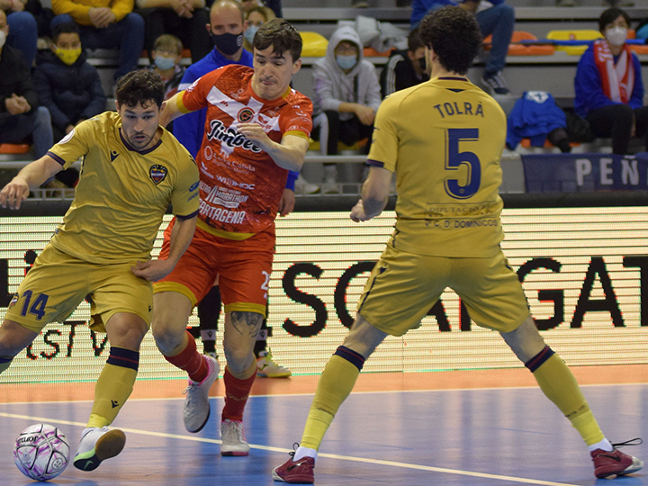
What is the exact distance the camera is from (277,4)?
21.9 meters

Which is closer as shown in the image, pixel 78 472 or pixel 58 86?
pixel 78 472

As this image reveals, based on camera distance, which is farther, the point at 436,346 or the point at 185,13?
the point at 185,13

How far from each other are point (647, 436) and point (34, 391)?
16.7 feet

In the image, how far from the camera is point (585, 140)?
2214cm

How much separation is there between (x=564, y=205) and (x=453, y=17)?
8.17 metres

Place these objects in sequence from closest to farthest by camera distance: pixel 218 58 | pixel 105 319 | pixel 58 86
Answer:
pixel 105 319, pixel 218 58, pixel 58 86

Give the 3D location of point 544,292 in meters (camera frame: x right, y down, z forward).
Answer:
(1.75, 0.39, 16.43)

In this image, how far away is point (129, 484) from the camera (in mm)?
8736

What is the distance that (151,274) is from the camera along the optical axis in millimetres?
9541

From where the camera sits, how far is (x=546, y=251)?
1651 centimetres

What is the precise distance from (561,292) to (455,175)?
7904mm

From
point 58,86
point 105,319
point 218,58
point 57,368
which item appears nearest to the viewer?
point 105,319

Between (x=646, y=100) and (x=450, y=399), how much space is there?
1127 cm

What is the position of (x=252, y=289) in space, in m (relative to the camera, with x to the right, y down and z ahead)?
(-0.36, 0.23, 10.38)

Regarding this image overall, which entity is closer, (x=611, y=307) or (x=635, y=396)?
(x=635, y=396)

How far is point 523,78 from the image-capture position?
80.9 ft

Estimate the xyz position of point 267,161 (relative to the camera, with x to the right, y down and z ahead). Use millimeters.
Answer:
(-287, -416, 10528)

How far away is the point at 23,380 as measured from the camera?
15.0 m

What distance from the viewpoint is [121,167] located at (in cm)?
952

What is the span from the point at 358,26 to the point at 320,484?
15.1 m

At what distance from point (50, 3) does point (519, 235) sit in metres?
7.10

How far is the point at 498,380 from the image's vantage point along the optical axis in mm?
15395
